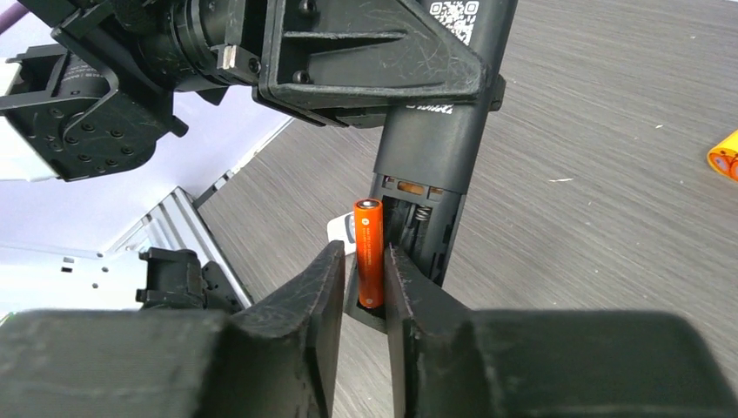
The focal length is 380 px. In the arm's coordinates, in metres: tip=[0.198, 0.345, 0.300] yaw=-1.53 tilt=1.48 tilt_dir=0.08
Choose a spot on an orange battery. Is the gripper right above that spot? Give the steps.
Orange battery: at (367, 208)
Where the gripper would land: (363, 252)
Offset right in the image ≈ 0.010 m
Offset up in the image ≈ 0.007 m
Image right, in the arm's axes = (cos(yaw), sin(yaw)) = (cos(-1.53), sin(-1.53)) = (0.041, -0.999)
Image up, in the arm's axes = (-sin(yaw), cos(yaw)) = (0.999, 0.041)
Move = offset right × image right + offset up × image up = 0.010 × (0.041, -0.999) + 0.007 × (0.999, 0.041) = (0.007, -0.010) m
Goal = tip + move = (0.198, 0.345) + (0.007, -0.010) = (0.205, 0.335) m
Length of the move = √(0.007² + (-0.010)²) = 0.012 m
Lined up (within 0.02 m)? 0.012 < 0.02, so yes
